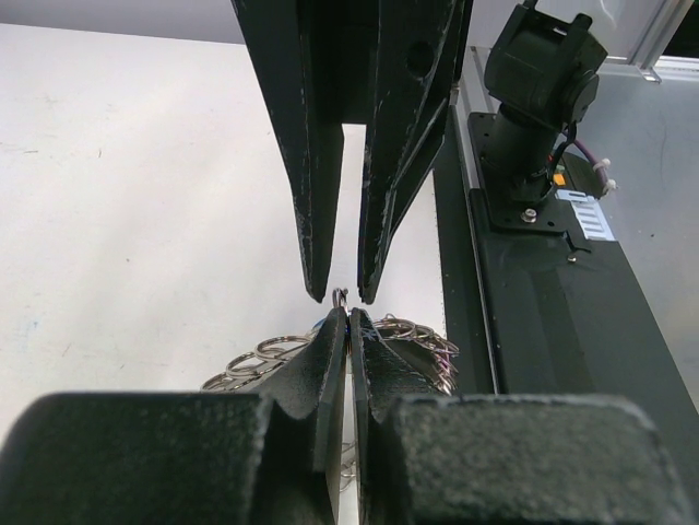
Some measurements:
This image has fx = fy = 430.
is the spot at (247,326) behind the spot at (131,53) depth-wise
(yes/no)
No.

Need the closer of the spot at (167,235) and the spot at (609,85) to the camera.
Of the spot at (167,235) and the spot at (609,85), the camera is closer to the spot at (167,235).

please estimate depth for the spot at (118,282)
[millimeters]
By my estimate, the spot at (118,282) is 330 mm from the camera.

